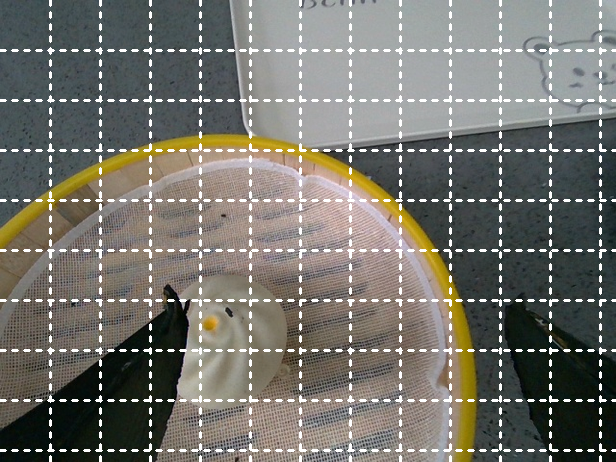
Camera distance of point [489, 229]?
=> 25.6 centimeters
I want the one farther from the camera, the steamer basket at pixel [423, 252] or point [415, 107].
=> Point [415, 107]
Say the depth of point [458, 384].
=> 14.6 centimeters
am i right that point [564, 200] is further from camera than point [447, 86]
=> No
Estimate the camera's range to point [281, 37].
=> 34.5 centimeters
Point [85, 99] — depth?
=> 30.3 centimeters
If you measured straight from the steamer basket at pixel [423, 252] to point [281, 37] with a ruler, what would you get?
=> 26.5 centimeters
